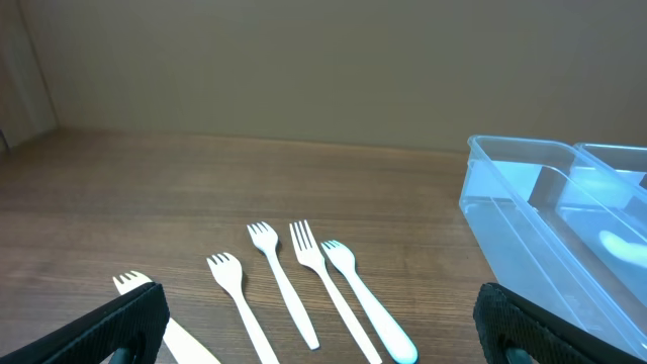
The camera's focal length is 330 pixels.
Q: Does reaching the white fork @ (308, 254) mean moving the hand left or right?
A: Left
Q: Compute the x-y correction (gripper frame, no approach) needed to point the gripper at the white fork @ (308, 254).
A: Left 1.6 cm, down 15.2 cm
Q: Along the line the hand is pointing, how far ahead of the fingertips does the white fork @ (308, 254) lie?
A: Approximately 21.3 cm
